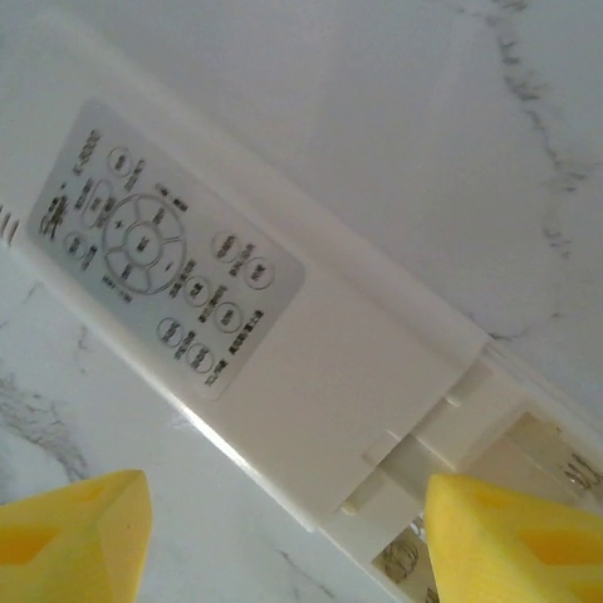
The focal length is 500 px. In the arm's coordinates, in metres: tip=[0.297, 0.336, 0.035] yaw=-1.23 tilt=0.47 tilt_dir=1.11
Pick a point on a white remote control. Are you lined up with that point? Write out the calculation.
White remote control: at (260, 327)
Spot straight below the gripper: (299, 481)
Gap right in the picture ≈ -0.007 m
Gap up in the picture ≈ 0.031 m
Picture right, in the arm's axes = (cos(yaw), sin(yaw)) = (cos(-1.23), sin(-1.23)) = (0.334, -0.942)
Picture up, in the arm's axes = (-sin(yaw), cos(yaw)) = (0.942, 0.334)
Move = gap right × picture right + gap up × picture up = -0.007 × (0.334, -0.942) + 0.031 × (0.942, 0.334) = (0.027, 0.017) m
Goal = tip + move = (0.297, 0.336) + (0.027, 0.017) = (0.324, 0.353) m
Distance to move = √(0.027² + 0.017²) = 0.032 m
Lined up (within 0.02 m)? 0.032 ≥ 0.02, so no
